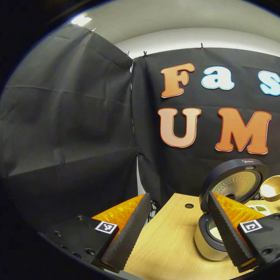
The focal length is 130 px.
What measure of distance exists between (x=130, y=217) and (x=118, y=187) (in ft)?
2.860

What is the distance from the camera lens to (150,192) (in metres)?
1.095

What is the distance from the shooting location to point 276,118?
42.1 cm

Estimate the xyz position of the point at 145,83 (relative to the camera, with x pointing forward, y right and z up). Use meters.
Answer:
(1.001, 0.022, 0.569)

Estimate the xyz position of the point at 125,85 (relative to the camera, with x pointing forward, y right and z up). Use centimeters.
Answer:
(99.2, -15.3, 52.6)

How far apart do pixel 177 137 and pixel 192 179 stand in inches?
14.88

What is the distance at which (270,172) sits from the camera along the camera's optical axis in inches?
17.75

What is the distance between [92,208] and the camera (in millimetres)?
665

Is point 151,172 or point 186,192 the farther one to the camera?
point 151,172

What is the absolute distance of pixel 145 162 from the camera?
1.065 metres

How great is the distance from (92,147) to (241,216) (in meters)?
0.754

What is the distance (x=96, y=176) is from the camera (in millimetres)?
717

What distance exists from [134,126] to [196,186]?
29.32 inches

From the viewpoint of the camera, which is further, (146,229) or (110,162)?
(110,162)

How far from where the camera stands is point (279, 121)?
1.334ft

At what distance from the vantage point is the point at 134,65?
1.043 meters

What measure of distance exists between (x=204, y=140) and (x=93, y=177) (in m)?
0.758

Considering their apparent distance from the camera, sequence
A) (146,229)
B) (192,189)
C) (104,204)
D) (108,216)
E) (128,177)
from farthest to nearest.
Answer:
1. (128,177)
2. (192,189)
3. (104,204)
4. (146,229)
5. (108,216)

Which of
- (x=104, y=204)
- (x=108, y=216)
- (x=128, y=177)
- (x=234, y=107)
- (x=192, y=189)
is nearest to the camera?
(x=108, y=216)

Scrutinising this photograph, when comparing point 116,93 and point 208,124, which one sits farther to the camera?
point 116,93

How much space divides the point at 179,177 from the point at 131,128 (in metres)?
0.599

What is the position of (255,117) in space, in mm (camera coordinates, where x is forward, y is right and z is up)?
(517, 701, 175)

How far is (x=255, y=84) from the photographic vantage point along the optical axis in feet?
1.610
